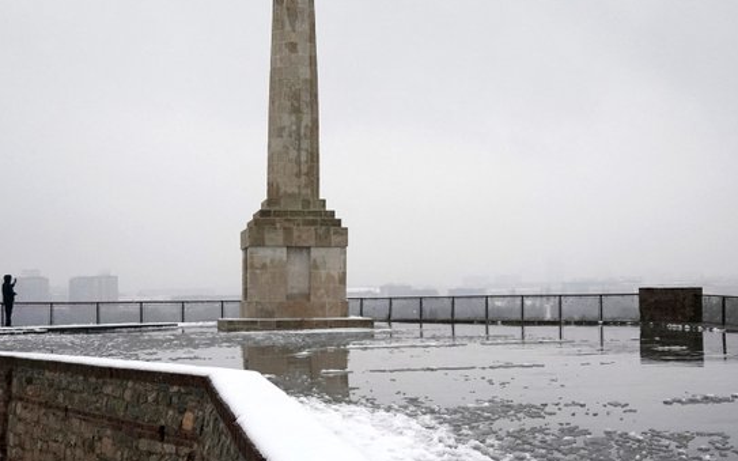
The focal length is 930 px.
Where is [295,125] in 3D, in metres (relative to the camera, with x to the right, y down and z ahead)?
(-2.01, -2.85, 25.22)

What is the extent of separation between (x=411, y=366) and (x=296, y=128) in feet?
38.7

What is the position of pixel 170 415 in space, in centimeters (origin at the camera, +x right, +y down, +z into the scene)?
(-198, 184, 913)

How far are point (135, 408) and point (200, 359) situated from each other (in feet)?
16.4

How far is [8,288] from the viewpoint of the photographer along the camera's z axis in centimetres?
2728

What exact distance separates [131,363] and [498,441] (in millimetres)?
4069

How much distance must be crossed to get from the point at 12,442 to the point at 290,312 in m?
12.4

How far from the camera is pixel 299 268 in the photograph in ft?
81.3

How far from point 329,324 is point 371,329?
113 cm

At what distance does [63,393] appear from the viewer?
11.3 metres

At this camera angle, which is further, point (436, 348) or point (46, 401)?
point (436, 348)

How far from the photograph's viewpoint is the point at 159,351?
667 inches

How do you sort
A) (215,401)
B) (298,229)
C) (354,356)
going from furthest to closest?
1. (298,229)
2. (354,356)
3. (215,401)

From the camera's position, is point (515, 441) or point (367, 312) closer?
point (515, 441)

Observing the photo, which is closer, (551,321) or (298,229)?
(298,229)

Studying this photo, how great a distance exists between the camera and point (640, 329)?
25.3m

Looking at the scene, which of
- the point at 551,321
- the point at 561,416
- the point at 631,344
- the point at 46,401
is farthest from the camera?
the point at 551,321

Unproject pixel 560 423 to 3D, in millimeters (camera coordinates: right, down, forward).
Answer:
(1873, 1899, 9332)

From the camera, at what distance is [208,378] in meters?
8.47

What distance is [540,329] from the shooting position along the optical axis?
26.6 m

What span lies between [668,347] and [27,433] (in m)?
12.4

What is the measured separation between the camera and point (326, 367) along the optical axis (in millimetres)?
14049

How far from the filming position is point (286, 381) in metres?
12.1
